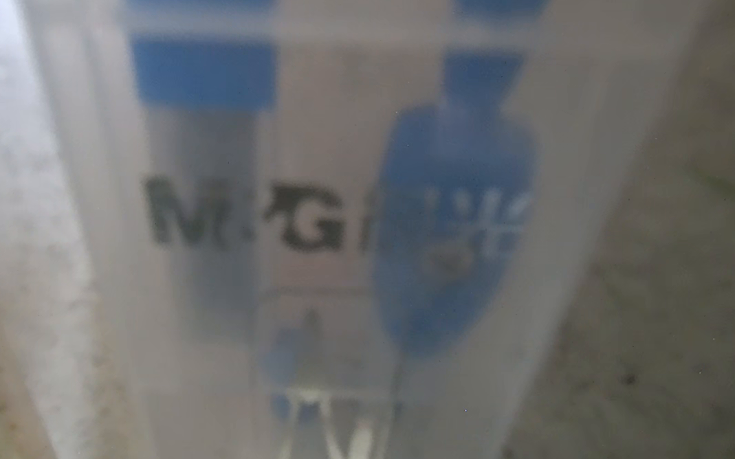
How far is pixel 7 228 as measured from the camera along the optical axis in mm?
57

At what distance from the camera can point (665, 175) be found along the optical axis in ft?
0.17

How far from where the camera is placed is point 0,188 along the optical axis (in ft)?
0.18

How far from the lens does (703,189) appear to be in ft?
0.17
